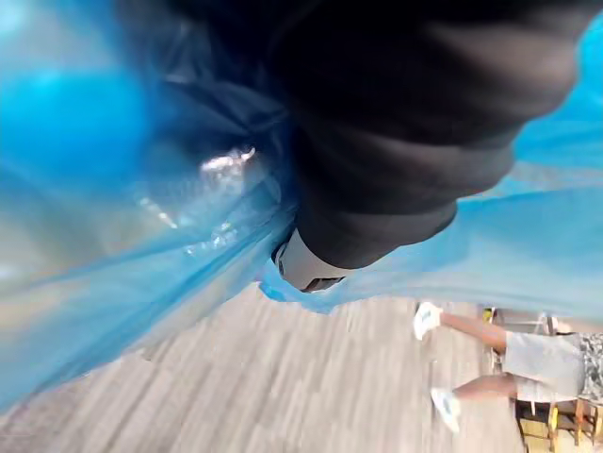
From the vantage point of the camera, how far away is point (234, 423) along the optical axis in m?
0.74

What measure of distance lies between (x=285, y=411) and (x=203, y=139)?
0.96 meters

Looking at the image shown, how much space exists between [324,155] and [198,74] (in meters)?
0.05

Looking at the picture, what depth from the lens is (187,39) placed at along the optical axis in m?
0.08

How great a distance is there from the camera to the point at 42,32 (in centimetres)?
6.8

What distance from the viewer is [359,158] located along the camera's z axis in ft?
0.21

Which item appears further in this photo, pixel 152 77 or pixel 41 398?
pixel 41 398

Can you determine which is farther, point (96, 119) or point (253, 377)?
point (253, 377)

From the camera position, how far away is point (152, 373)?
0.61 meters

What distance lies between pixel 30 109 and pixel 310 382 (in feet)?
3.35

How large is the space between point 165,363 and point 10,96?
683 mm

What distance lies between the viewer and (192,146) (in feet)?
0.31

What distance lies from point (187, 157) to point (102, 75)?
0.095 ft

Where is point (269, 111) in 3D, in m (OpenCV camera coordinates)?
(-0.012, -0.039, 0.090)

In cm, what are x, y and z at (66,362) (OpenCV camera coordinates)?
(-7.1, 3.7, 8.3)

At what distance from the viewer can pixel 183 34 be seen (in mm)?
75

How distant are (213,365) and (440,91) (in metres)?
0.80

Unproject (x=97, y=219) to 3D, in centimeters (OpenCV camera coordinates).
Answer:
(-7.2, -0.6, 9.7)

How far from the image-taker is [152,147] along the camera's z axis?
0.09 meters

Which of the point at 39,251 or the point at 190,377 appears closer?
the point at 39,251

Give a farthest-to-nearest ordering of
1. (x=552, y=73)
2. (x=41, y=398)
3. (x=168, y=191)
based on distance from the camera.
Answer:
1. (x=41, y=398)
2. (x=168, y=191)
3. (x=552, y=73)

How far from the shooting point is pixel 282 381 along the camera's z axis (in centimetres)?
87.4

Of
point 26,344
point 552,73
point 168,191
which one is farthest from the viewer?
point 168,191
